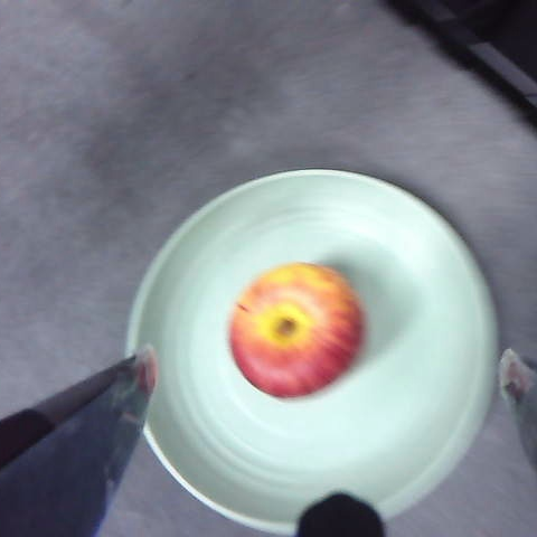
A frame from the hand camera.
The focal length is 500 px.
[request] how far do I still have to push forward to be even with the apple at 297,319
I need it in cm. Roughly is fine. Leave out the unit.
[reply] 9
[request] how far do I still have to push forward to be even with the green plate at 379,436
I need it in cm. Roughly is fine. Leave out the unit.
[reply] 12
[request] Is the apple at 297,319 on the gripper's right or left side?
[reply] left
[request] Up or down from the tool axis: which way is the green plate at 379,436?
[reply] down
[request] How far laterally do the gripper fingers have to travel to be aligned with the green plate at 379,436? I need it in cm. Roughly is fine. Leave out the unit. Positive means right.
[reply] 3
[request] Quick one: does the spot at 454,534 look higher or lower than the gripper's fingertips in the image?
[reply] lower
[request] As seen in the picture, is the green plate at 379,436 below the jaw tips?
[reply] yes
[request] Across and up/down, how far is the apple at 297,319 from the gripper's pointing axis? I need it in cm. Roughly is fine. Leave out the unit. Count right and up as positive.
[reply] (-2, -3)
